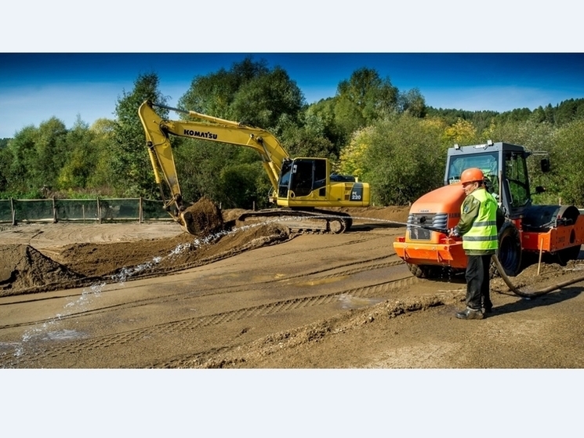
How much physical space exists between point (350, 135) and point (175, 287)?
104 ft

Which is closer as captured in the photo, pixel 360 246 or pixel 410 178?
pixel 360 246

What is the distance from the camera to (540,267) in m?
8.86

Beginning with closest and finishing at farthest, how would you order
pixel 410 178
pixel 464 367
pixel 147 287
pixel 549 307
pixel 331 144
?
pixel 464 367 < pixel 549 307 < pixel 147 287 < pixel 410 178 < pixel 331 144

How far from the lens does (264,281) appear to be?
906cm

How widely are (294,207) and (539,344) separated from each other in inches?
428

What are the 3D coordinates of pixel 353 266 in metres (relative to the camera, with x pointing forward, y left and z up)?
(10.27, -1.30, -1.02)

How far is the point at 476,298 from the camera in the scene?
5.68m

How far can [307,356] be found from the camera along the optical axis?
479 cm

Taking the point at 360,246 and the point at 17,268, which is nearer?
the point at 17,268

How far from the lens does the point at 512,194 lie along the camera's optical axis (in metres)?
8.54

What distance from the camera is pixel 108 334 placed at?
6092mm

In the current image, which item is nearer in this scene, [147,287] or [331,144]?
[147,287]

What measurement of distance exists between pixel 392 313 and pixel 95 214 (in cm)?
1855

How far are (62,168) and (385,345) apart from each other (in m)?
39.8

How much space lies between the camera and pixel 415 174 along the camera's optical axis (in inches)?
923

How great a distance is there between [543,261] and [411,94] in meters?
40.1

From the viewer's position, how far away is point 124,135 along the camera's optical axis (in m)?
25.6

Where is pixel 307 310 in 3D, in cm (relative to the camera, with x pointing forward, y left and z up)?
(703, -23, -133)

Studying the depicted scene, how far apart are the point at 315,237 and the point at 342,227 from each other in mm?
1172

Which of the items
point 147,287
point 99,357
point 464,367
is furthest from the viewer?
point 147,287

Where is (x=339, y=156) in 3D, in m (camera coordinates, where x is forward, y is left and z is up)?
(32.56, -3.22, 4.22)

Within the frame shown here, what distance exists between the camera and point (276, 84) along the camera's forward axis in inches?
1459
